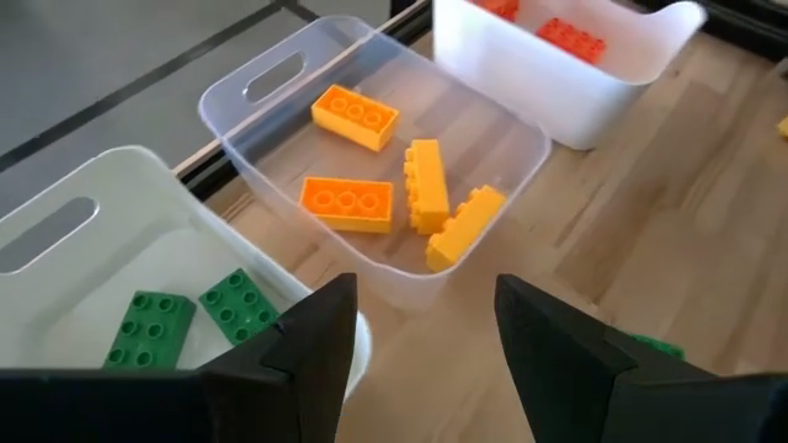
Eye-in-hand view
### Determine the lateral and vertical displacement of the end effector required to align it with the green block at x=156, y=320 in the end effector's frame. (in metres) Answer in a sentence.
The alignment correction needed for the green block at x=156, y=320 in the gripper frame is 0.159 m left and 0.083 m down.

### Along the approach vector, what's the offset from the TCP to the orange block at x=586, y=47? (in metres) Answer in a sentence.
The remaining forward travel before the fingers are even with the orange block at x=586, y=47 is 0.325 m.

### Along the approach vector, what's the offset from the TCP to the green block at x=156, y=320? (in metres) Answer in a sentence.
The remaining forward travel before the fingers are even with the green block at x=156, y=320 is 0.112 m.

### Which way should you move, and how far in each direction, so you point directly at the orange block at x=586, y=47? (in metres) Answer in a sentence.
You point straight at the orange block at x=586, y=47 after moving 0.173 m right and 0.087 m up.

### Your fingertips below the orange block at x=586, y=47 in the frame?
Yes.

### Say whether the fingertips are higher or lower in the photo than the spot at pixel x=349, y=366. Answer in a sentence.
In the photo, the fingertips appear higher than the spot at pixel x=349, y=366.

